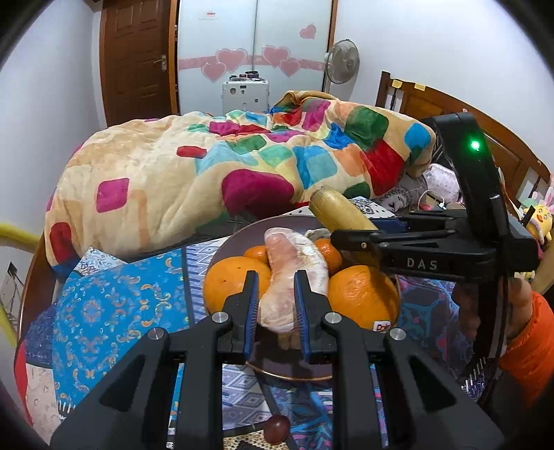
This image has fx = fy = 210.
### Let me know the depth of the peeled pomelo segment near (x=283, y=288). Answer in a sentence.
The camera is 14.0 cm from the peeled pomelo segment near (x=283, y=288).

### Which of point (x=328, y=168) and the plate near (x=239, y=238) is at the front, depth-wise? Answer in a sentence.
The plate near (x=239, y=238) is closest.

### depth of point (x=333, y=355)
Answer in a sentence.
It's 6.6 cm away.

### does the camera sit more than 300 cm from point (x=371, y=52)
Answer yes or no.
no

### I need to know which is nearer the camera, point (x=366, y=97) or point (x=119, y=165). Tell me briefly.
point (x=119, y=165)

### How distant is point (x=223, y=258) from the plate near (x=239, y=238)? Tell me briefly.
3.3 cm

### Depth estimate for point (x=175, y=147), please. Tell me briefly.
51.0 cm from the camera.

